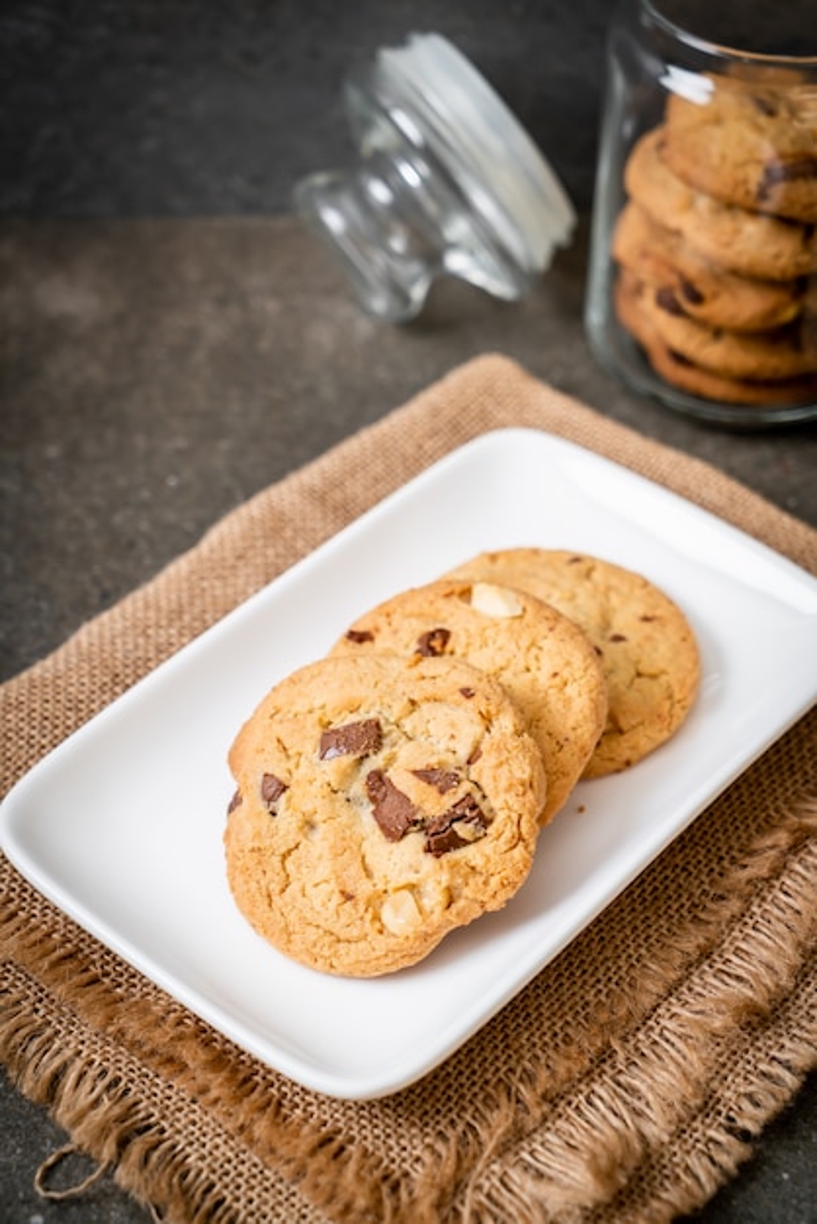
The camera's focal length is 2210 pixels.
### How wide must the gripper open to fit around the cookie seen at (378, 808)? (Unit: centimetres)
7.2 cm

